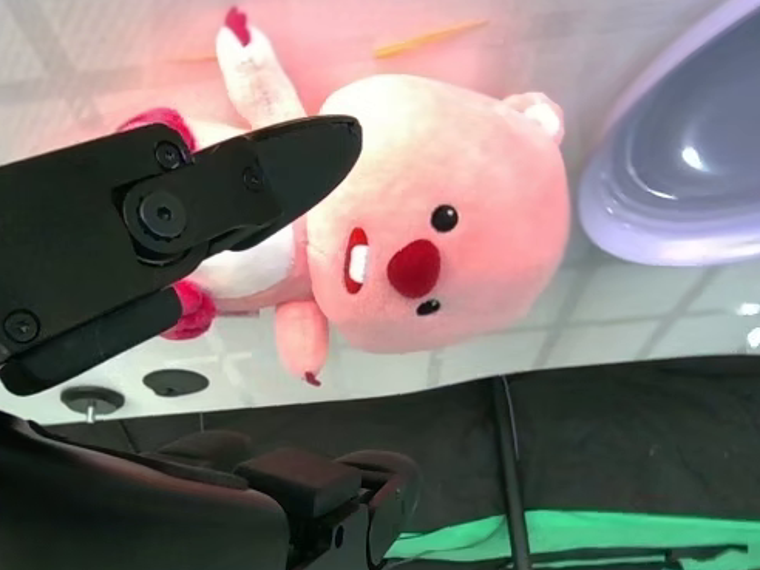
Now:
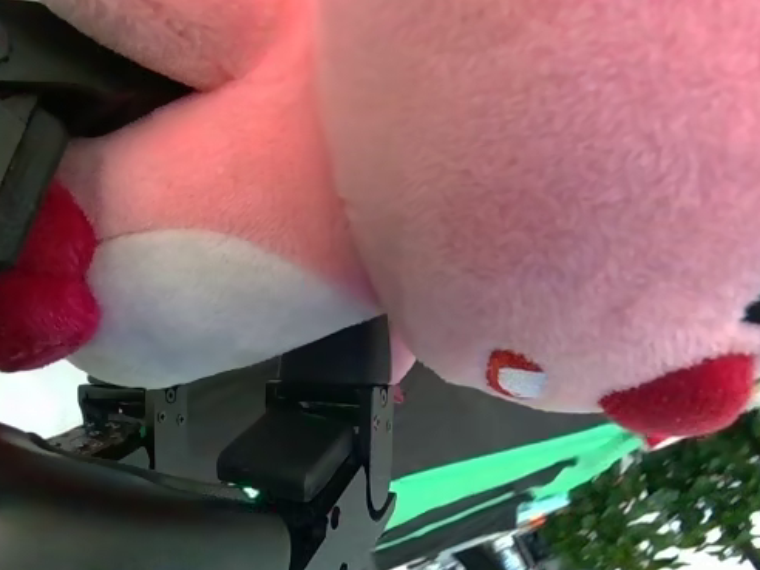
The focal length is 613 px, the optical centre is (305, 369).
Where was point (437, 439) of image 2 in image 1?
[614, 487]
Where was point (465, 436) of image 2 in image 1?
[641, 492]
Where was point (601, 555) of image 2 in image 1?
out of view
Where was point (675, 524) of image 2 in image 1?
out of view
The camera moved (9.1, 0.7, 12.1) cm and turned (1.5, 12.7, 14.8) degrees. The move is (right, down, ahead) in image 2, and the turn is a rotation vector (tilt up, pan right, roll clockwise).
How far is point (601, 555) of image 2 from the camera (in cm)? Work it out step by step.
Match in image 1: out of view, so can't triangulate
Depth by eye: about 360.3 cm
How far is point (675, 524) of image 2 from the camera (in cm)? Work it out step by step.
Match in image 1: out of view, so can't triangulate
Depth by eye: about 343.4 cm
